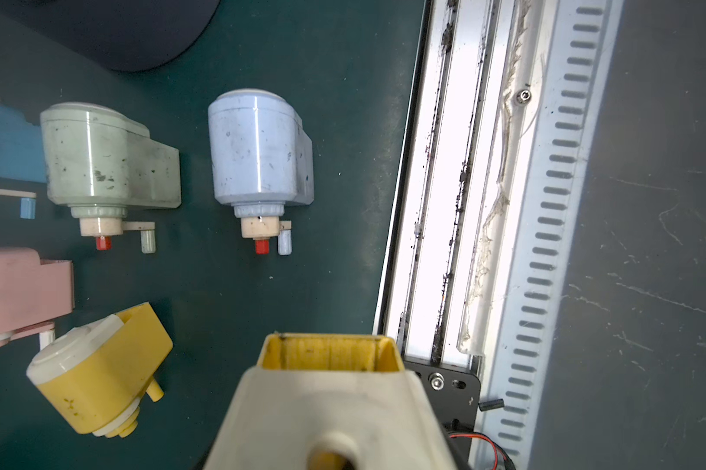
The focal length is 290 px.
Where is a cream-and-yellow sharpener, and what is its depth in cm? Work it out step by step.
Location: (94, 368)
Edge pixels: (79, 327), (138, 413)
Size in the image = √((138 - 79)² + (413 - 327)²) = 104 px
True size ≈ 7.6 cm
Distance = focal length · true size / size in the image = 290 · 7.6 / 104 = 21.2 cm
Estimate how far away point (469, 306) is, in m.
0.235
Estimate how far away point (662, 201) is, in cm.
21.0
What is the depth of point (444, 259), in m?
0.240
